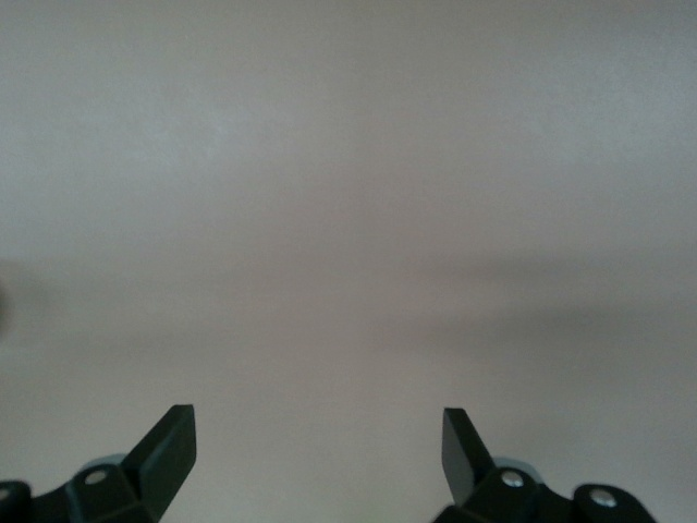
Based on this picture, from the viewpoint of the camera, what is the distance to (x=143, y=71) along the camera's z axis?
19.28 inches

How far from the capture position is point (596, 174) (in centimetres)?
49.7

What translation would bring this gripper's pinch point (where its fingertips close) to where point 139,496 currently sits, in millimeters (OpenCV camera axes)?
(-47, 4, -50)

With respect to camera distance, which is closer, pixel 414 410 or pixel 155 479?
pixel 155 479

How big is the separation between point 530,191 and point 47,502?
515mm

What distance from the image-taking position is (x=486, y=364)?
547mm

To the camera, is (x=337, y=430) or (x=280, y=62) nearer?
(x=280, y=62)

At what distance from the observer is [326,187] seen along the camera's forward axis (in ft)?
1.667

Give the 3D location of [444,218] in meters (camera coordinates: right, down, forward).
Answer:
(0.114, -0.054, 0.513)

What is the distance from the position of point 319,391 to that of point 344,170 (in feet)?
0.952

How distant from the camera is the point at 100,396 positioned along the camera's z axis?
1.880 ft

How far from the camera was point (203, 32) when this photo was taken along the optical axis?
47.9cm

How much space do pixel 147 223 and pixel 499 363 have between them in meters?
0.482

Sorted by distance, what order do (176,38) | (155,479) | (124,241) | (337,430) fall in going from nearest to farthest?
(155,479), (176,38), (124,241), (337,430)

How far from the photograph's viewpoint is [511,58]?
18.72 inches

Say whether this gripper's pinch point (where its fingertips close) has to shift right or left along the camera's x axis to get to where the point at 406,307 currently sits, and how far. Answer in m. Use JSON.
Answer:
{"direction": "right", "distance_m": 0.081}

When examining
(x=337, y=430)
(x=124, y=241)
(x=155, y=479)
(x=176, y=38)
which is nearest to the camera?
(x=155, y=479)

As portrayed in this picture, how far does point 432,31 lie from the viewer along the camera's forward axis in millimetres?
473

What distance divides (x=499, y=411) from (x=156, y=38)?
627 mm

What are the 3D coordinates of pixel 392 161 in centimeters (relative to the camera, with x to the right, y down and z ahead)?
(4.9, -12.0, 50.1)

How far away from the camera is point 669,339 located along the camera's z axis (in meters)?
0.531

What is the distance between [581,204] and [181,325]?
524 millimetres

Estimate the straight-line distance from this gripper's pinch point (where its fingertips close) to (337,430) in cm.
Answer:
44.3

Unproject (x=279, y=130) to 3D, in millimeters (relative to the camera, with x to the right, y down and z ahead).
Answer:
(-85, -157, 497)

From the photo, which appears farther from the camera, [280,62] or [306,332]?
[306,332]

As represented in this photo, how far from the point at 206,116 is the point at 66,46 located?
17.8 cm

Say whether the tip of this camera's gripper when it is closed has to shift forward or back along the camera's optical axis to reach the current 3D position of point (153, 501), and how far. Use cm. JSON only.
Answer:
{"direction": "back", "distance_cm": 4.6}
